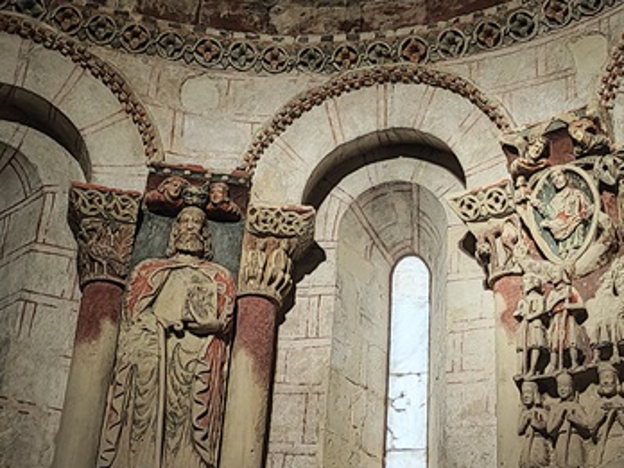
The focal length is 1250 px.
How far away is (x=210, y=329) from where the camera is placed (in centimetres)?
802

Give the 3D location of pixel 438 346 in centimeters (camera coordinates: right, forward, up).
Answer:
(86, 848, -77)

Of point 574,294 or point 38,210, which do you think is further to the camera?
point 38,210

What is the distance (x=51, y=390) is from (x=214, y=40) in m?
2.85

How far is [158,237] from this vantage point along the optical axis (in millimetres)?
8439

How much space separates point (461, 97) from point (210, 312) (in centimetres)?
233

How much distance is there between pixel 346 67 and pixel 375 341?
2.03 meters

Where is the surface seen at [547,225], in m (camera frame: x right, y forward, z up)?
(1.50, 7.86, 0.06)

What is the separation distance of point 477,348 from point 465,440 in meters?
0.62

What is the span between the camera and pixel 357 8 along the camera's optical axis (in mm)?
9422

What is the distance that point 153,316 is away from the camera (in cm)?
806

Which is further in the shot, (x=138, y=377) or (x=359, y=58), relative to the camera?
(x=359, y=58)

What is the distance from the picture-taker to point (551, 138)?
8.16 metres

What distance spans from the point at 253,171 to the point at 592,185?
238 cm

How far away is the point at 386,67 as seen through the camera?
356 inches

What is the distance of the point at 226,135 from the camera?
895 centimetres

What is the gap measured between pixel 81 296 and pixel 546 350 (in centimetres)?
305

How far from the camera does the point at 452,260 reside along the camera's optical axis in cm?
854

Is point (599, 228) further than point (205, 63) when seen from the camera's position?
No

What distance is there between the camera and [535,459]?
7050 millimetres

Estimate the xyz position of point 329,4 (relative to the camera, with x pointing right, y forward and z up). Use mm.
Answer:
(131, 9487, 1743)
